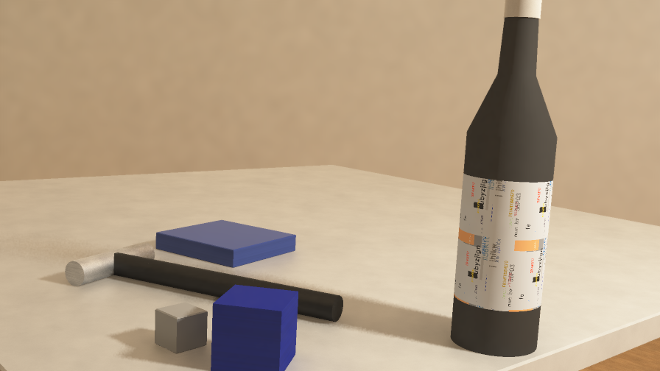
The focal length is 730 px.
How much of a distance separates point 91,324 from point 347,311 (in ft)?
0.783

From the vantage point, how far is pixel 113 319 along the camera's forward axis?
2.166ft

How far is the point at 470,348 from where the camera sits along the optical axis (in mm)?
629

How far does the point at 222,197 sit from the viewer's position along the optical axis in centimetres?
133.5

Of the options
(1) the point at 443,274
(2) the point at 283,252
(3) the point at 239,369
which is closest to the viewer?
(3) the point at 239,369

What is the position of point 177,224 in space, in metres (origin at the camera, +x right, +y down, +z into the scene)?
(-0.226, 0.057, 1.085)

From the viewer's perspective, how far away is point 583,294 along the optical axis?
0.825 m

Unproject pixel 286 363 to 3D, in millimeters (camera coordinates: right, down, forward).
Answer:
(-34, 138, 569)

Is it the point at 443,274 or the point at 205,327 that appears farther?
the point at 443,274

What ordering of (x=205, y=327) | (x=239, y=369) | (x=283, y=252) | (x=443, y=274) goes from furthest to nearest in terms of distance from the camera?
(x=283, y=252) → (x=443, y=274) → (x=205, y=327) → (x=239, y=369)

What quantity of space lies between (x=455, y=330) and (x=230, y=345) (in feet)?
0.683

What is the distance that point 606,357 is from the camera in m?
0.704

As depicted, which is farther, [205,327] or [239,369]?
[205,327]

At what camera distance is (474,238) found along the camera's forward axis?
619 millimetres

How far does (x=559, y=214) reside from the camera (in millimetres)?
1344

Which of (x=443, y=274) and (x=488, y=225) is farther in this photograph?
(x=443, y=274)

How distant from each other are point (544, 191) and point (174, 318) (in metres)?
0.320

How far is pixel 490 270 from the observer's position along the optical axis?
0.612 meters

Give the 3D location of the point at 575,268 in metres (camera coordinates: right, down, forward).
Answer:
(0.317, 0.107, 0.943)

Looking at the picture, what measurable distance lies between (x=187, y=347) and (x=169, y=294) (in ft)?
0.521

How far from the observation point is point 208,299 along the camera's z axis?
2.402 feet

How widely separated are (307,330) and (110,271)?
0.251 metres

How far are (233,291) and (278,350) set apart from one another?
0.220 ft
